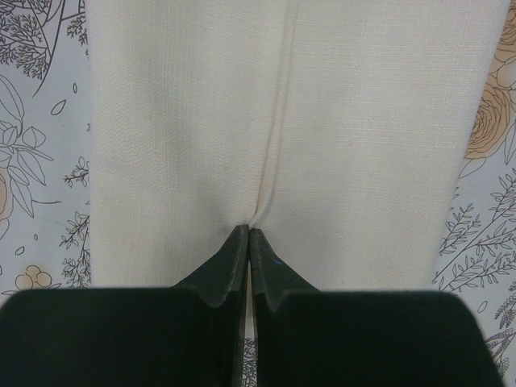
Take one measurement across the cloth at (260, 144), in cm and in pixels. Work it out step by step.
Actual size ≈ 15.9 cm
Edges: (93, 144), (466, 144)
Apparent size = 466 - 93 = 373 px
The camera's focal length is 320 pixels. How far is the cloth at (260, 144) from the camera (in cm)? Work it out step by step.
Depth = focal length × actual size / apparent size = 320 × 15.9 / 373 = 13.6 cm
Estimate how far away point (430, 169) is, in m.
0.139
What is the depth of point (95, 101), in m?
0.126
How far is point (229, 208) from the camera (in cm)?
14.5
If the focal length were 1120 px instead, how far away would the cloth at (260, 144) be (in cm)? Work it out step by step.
Depth = focal length × actual size / apparent size = 1120 × 15.9 / 373 = 47.7 cm
